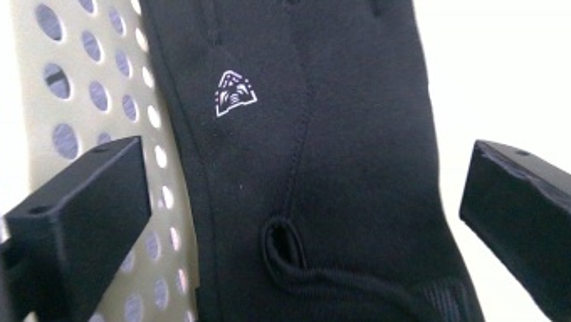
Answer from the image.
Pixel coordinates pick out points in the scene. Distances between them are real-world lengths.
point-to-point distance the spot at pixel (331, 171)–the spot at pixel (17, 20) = 82mm
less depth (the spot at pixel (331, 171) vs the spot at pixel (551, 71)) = the spot at pixel (331, 171)
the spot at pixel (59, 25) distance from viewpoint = 87mm
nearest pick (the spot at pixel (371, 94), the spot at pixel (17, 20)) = the spot at pixel (17, 20)
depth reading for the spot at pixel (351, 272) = 104mm
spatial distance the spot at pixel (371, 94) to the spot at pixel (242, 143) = 42mm
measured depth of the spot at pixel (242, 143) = 112mm
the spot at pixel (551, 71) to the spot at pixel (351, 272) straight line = 111mm
